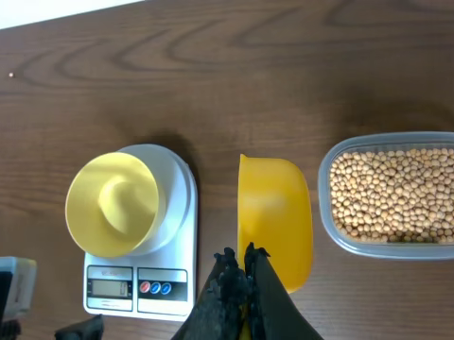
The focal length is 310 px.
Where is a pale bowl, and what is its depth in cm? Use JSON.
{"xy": [113, 204], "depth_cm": 39.3}
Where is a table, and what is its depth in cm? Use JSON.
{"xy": [27, 112], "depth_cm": 51.3}
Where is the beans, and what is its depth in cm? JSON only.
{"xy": [403, 193], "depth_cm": 30.7}
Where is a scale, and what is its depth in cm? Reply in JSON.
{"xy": [181, 231], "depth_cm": 38.2}
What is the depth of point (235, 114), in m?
0.427
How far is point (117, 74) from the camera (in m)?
0.488
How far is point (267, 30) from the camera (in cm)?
44.6
